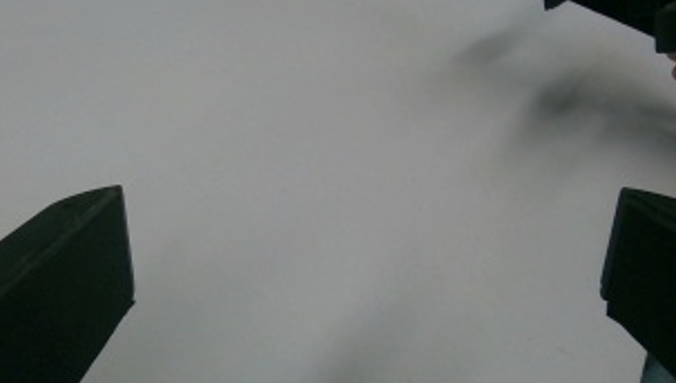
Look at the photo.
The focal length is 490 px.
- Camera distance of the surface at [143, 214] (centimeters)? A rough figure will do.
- 22 cm.
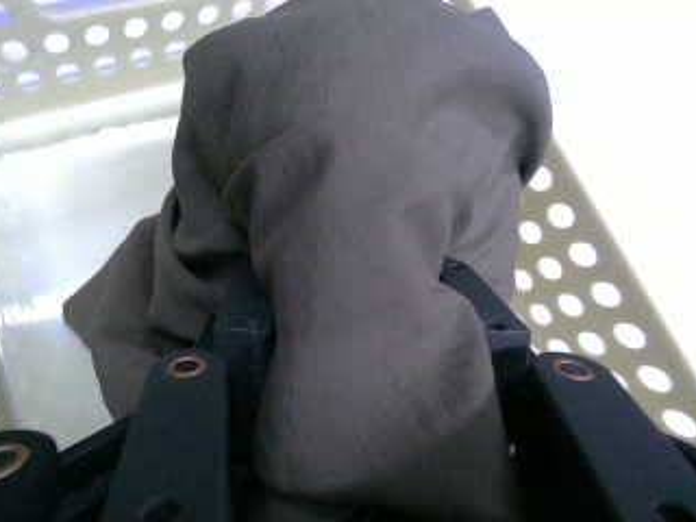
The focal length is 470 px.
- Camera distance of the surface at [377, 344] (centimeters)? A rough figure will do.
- 7 cm.
